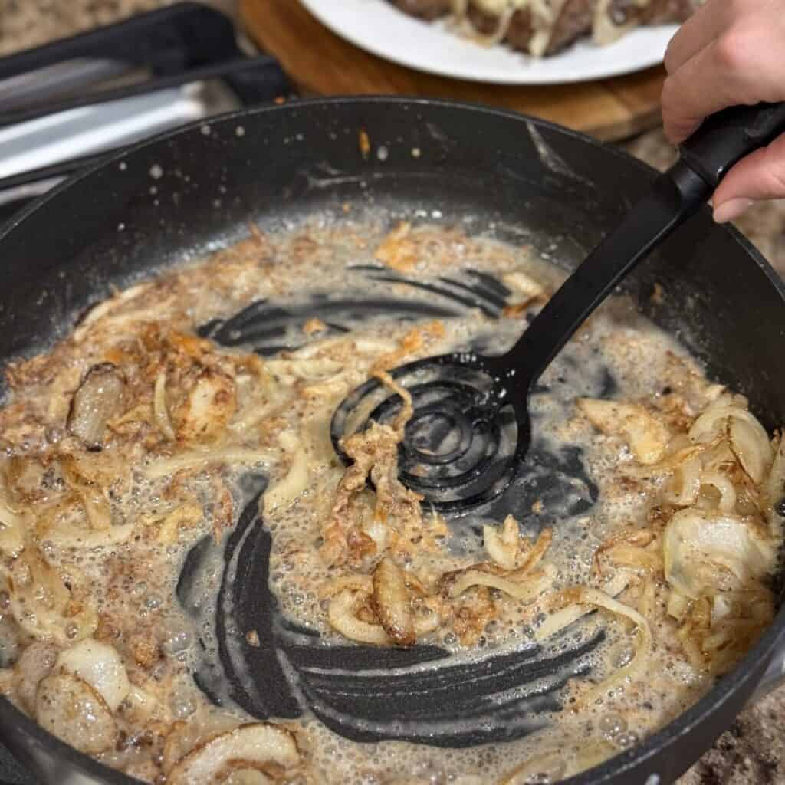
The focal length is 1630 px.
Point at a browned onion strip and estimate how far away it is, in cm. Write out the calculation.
Position in the image: (96, 404)
Endpoints: (82, 442), (111, 363)
Apparent size = √((111 - 82)² + (442 - 363)²) = 84 px
Real size ≈ 3.3 cm
Depth = focal length × real size / apparent size = 1630 × 3.3 / 84 = 64.0 cm
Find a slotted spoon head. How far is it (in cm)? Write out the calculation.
Position in the image: (448, 428)
Endpoints: (342, 401), (527, 448)
Apparent size = √((527 - 342)² + (448 - 401)²) = 191 px
Real size ≈ 7.4 cm
Depth = focal length × real size / apparent size = 1630 × 7.4 / 191 = 63.2 cm
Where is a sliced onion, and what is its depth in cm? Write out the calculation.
Position in the image: (206, 461)
Endpoints: (142, 470), (270, 451)
Apparent size = √((270 - 142)² + (470 - 451)²) = 129 px
Real size ≈ 5.0 cm
Depth = focal length × real size / apparent size = 1630 × 5.0 / 129 = 63.2 cm
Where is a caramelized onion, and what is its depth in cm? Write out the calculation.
Position in the image: (393, 602)
Endpoints: (382, 559), (404, 645)
Apparent size = √((404 - 382)² + (645 - 559)²) = 89 px
Real size ≈ 3.1 cm
Depth = focal length × real size / apparent size = 1630 × 3.1 / 89 = 56.8 cm
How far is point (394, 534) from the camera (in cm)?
59.3
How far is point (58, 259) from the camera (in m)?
0.673
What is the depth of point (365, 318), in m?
0.684
